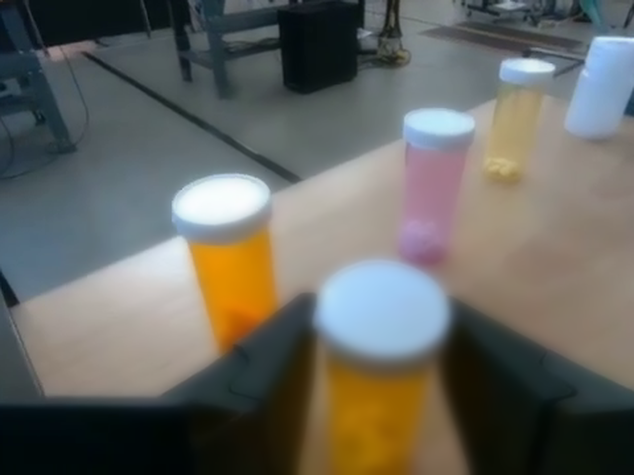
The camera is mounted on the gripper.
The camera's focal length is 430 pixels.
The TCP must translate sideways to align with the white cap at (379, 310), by 0.3 centimetres to the left.
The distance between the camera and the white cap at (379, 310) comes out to 8.3 centimetres.
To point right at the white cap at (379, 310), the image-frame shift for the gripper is up.
